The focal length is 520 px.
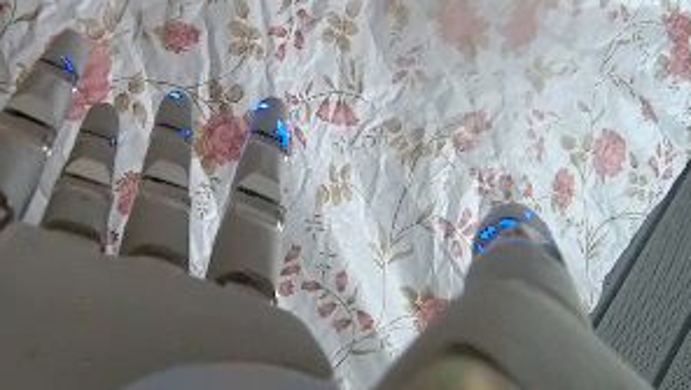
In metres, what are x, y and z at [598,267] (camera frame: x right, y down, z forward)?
(0.339, 0.088, 0.868)

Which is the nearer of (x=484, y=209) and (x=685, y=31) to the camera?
(x=484, y=209)

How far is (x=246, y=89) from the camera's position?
56.9cm

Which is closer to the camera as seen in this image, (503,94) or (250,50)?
(250,50)

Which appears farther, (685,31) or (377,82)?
(685,31)

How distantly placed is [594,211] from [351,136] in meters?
0.388

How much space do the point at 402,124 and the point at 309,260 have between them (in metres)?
0.192

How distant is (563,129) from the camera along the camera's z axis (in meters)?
0.798

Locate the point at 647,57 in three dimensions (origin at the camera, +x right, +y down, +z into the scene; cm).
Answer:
(40.9, -18.6, 85.7)

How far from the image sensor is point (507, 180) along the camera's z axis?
0.741 meters

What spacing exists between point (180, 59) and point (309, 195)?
206mm

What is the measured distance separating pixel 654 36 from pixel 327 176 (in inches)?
21.03

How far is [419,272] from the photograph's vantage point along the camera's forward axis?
715mm

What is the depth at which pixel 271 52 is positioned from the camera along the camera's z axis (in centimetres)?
57.9

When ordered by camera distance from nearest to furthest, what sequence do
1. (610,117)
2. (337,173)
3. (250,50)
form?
(250,50)
(337,173)
(610,117)

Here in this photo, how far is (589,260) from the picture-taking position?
85.4 cm

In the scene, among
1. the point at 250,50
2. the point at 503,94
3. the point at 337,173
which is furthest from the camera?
the point at 503,94

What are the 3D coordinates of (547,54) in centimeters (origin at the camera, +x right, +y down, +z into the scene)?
(25.1, -17.3, 75.7)

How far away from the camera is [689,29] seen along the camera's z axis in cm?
89.1

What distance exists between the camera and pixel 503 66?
717 mm

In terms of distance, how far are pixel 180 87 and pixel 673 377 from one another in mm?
1422

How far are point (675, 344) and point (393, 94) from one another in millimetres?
1185

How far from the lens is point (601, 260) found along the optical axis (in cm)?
86.8
